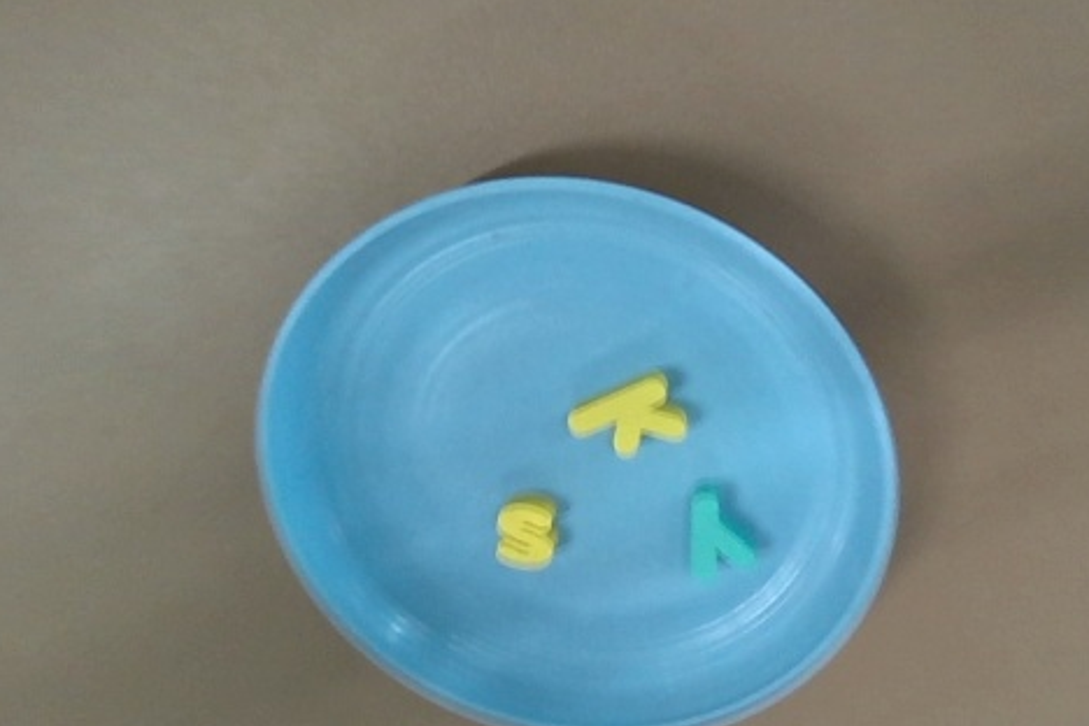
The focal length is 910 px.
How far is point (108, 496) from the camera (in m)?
0.33
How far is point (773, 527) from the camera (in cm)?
29.8
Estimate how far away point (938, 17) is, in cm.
23.1
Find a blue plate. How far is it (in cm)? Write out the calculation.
Pixel: (361, 385)
Edges: (271, 358), (885, 563)
Size in the image = sqrt((885 - 271)^2 + (563 - 358)^2) = 647 px
Actual size: about 19.7 cm
Distance = focal length * actual size / size in the image = 910 * 19.7 / 647 = 27.7 cm
